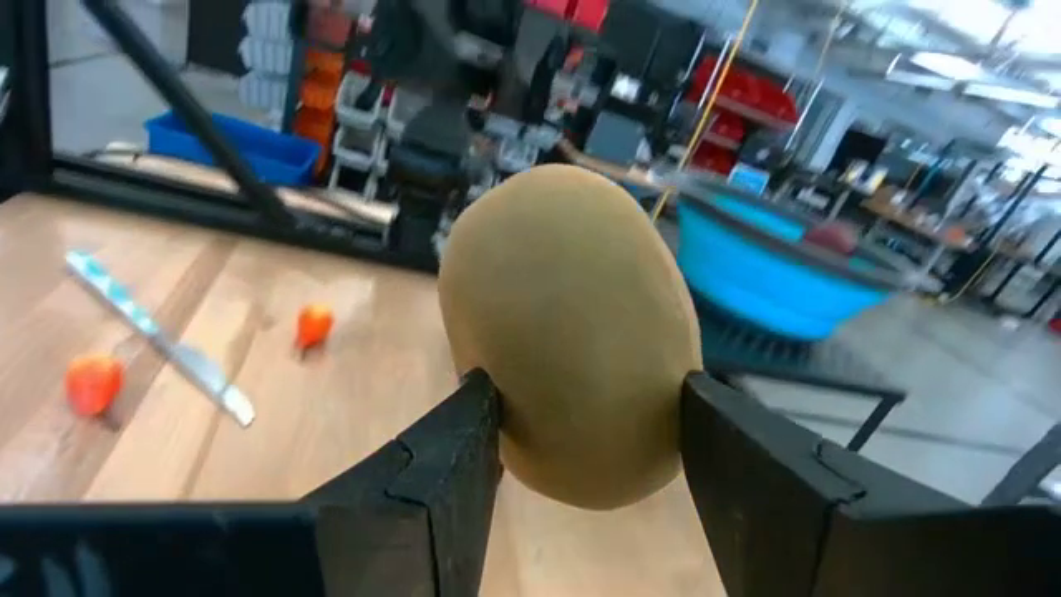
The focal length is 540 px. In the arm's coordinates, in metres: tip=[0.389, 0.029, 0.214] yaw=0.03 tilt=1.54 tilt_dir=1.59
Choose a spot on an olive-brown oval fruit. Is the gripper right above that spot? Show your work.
Olive-brown oval fruit: pixel (567, 332)
Going straight down, the gripper lands at: (584, 392)
Offset right in the image: about -0.008 m
Offset up in the image: about -0.007 m (measured in the arm's xy plane; from this camera angle, the point appears above the landing spot)
Image right, in the arm's axes = (cos(yaw), sin(yaw)) = (cos(0.03), sin(0.03)) = (1.000, 0.030)
Image up, in the arm's axes = (-sin(yaw), cos(yaw)) = (-0.030, 1.000)
Move = offset right * image right + offset up * image up = -0.008 * (1.000, 0.030) + (-0.007) * (-0.030, 1.000) = (-0.008, -0.007) m
Goal = tip + move = (0.389, 0.029) + (-0.008, -0.007) = (0.381, 0.022) m
Length of the move = sqrt((-0.008)^2 + (-0.007)^2) = 0.011 m
Lined up (within 0.02 m)? 0.011 < 0.02, so yes
